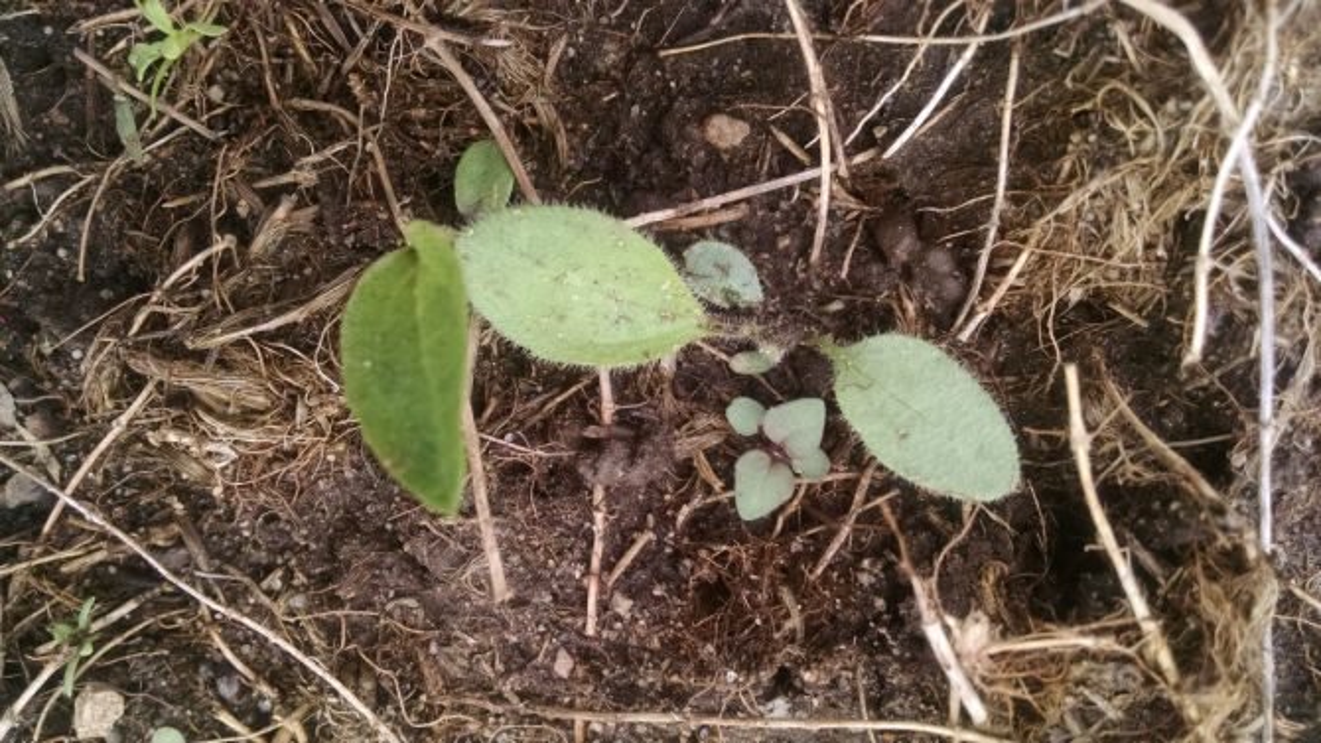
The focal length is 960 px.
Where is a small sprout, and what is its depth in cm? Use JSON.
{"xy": [779, 452], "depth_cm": 15.5}
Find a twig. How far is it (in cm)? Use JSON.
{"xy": [1215, 205], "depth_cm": 13.5}
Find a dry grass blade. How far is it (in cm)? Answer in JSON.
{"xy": [1109, 535], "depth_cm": 14.2}
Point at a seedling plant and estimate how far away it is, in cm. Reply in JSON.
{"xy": [631, 322], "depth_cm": 14.9}
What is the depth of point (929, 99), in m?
0.153
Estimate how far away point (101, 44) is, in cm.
15.8
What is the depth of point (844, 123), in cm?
15.5
